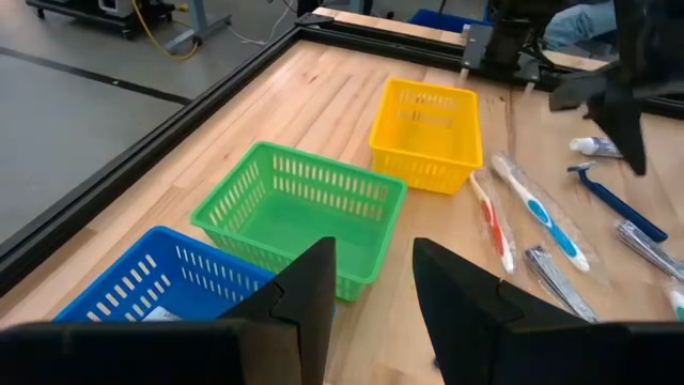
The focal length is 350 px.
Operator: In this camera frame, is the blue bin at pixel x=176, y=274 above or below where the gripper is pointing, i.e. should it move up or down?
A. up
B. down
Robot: B. down
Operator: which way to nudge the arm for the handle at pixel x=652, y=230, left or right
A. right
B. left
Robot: A. right
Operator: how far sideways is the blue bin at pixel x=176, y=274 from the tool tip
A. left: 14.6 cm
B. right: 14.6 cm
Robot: A. left: 14.6 cm
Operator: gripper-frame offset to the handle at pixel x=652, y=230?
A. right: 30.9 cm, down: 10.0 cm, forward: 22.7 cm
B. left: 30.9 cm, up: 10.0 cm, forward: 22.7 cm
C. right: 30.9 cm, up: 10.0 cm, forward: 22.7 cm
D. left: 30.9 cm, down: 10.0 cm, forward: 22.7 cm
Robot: A. right: 30.9 cm, down: 10.0 cm, forward: 22.7 cm
